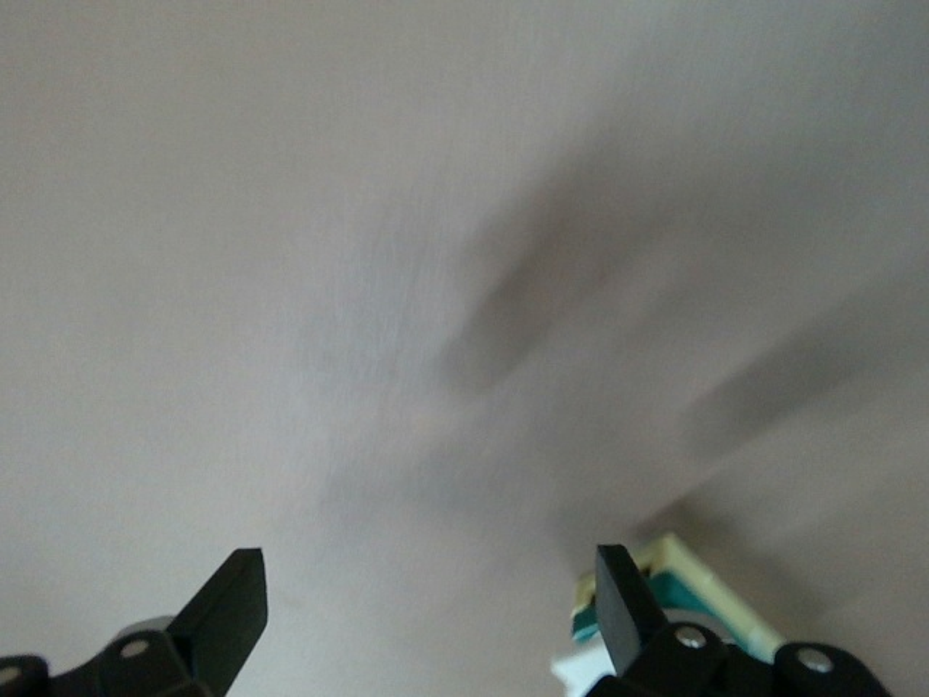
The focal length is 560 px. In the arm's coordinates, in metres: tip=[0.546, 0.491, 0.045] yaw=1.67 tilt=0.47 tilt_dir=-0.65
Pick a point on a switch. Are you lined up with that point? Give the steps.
Switch: pixel (681, 581)
Where the gripper would land: (478, 462)
Gap right in the image ≈ 0.072 m
Gap up in the image ≈ -0.020 m
Image right, in the arm's axes = (cos(yaw), sin(yaw)) = (cos(1.67), sin(1.67)) = (-0.099, 0.995)
Image up, in the arm's axes = (-sin(yaw), cos(yaw)) = (-0.995, -0.099)
Move = gap right · image right + gap up · image up = 0.072 · (-0.099, 0.995) + (-0.020) · (-0.995, -0.099) = (0.013, 0.074) m
New position = tip + move = (0.546, 0.491) + (0.013, 0.074) = (0.559, 0.565) m
Distance to move = √(0.013² + 0.074²) = 0.075 m
Lined up (within 0.02 m)? 0.075 ≥ 0.02, so no
